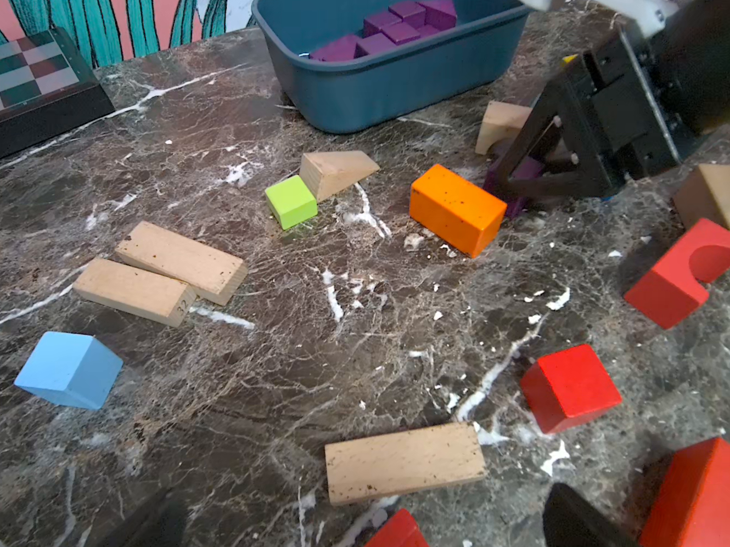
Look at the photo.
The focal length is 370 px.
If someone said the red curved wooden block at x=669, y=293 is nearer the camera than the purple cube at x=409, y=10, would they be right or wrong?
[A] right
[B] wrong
[A]
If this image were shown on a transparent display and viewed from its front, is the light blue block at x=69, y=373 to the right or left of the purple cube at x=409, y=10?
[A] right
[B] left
[B]
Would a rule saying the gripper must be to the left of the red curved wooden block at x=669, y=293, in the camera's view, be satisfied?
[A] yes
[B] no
[A]
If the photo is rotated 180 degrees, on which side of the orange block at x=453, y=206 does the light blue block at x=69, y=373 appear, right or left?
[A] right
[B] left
[A]
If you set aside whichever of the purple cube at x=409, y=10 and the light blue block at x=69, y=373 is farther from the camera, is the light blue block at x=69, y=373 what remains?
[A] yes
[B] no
[A]
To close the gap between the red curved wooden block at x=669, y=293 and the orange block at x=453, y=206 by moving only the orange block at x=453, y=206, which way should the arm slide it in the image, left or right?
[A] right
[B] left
[A]
